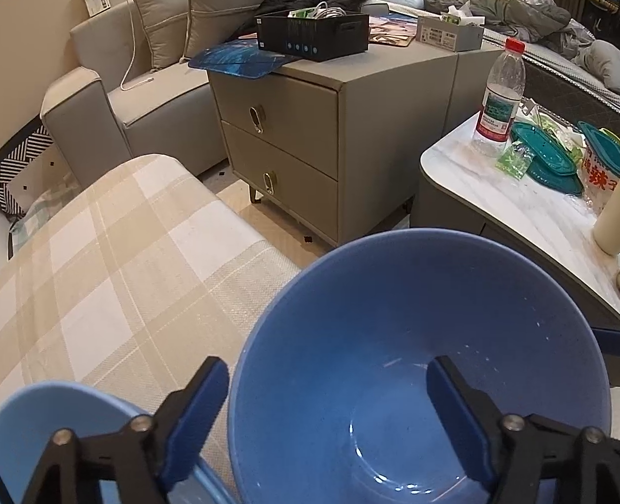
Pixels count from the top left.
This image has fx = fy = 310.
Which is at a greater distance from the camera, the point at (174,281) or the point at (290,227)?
the point at (290,227)

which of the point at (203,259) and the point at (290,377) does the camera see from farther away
Probably the point at (203,259).

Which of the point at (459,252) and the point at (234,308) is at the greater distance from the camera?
It would be the point at (234,308).

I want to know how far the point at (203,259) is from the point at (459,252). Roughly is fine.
20 cm

